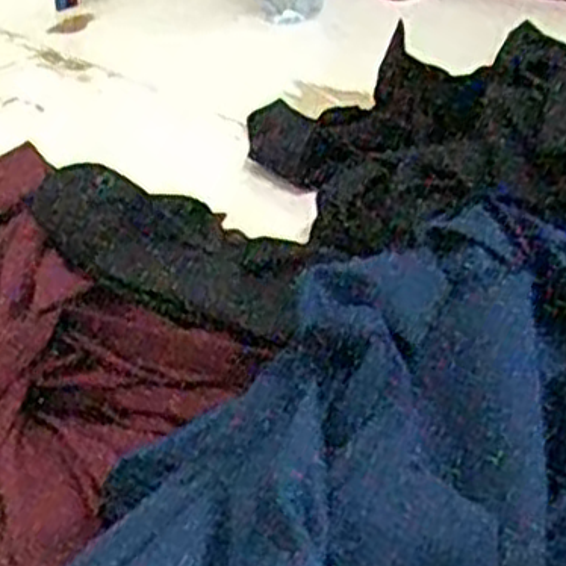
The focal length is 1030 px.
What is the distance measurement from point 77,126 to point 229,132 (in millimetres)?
163

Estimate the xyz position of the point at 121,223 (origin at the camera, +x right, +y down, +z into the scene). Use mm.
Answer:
(-100, -37, 632)

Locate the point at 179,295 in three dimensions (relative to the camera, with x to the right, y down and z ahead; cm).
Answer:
(-6.1, 0.7, 60.3)

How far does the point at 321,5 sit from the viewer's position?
4.176ft

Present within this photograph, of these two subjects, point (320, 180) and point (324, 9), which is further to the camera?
point (324, 9)

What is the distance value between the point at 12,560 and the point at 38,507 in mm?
30

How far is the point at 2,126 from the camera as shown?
1048mm

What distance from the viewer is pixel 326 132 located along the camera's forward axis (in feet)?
2.931

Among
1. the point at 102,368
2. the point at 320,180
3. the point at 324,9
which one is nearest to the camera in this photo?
the point at 102,368

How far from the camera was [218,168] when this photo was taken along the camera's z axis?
0.968 m

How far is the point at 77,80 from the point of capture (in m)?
1.133

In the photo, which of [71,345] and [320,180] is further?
[320,180]

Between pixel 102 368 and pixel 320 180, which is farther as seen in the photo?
pixel 320 180

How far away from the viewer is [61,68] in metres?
1.162

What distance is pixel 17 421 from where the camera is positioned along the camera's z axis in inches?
22.24

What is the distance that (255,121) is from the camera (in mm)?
1020

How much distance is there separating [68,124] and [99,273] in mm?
469

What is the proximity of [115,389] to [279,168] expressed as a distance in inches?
15.49

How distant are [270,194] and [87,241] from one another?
0.309m

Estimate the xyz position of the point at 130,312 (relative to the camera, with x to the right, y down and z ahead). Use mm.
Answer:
(-89, 17, 601)

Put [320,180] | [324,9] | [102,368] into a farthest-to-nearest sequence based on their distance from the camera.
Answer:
[324,9]
[320,180]
[102,368]

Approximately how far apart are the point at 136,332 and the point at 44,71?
651 millimetres

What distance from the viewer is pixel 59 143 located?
1.025 meters
